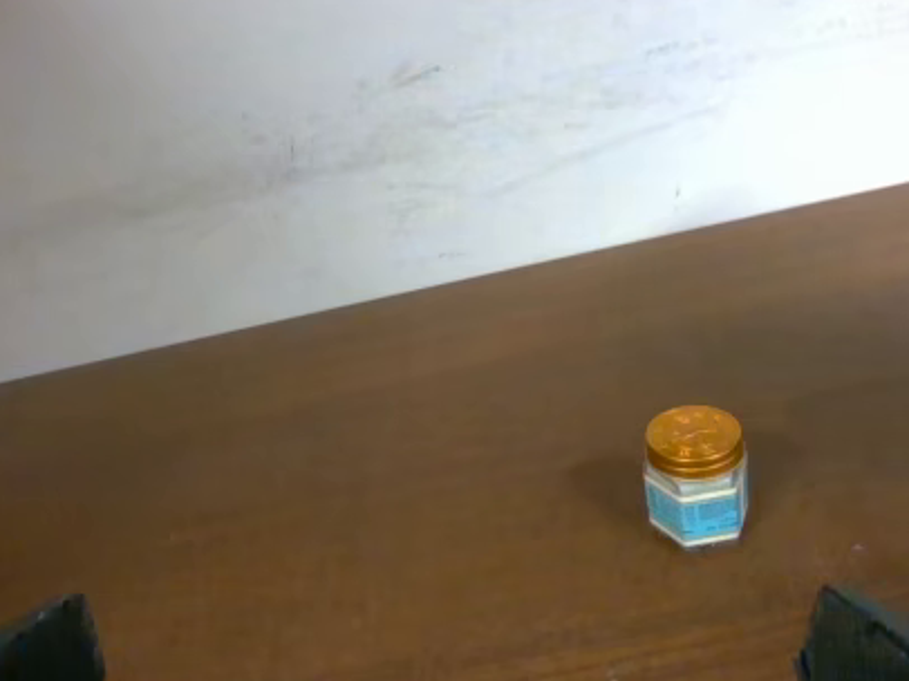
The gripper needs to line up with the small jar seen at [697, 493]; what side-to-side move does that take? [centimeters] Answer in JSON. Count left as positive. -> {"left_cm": -9.9}
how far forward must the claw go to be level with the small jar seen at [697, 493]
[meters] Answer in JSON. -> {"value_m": 0.177}
